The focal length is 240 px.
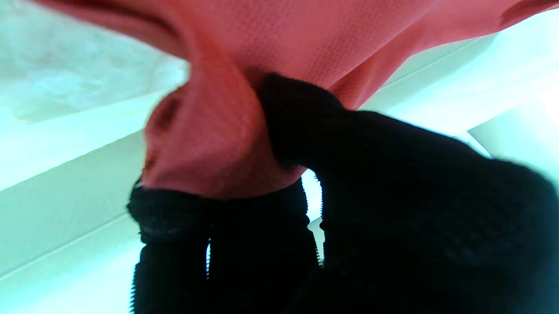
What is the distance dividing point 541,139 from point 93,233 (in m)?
0.493

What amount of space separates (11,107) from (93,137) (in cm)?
5.1

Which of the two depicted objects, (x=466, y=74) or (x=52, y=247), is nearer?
(x=52, y=247)

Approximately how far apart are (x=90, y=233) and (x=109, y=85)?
114 mm

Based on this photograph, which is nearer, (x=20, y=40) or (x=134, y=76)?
(x=20, y=40)

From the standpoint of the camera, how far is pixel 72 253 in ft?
0.574

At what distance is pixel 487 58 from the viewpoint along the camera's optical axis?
29.0 cm

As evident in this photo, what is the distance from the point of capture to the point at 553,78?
0.315 metres

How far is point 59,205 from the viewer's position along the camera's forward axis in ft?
0.592

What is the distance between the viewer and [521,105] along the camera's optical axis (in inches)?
11.92

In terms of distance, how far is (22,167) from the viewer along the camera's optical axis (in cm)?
18.7

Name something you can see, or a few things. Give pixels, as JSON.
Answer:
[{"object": "rounded wad", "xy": [205, 144]}]

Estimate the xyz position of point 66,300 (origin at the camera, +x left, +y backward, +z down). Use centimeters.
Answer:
(15.6, -16.9, 10.4)

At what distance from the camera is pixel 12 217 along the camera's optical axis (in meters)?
0.175

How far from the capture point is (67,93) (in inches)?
6.94

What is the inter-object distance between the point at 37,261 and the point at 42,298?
0.027m

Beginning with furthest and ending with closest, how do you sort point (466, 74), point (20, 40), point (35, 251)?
point (466, 74), point (35, 251), point (20, 40)

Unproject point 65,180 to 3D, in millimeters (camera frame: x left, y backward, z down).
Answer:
(169, -184, 19)
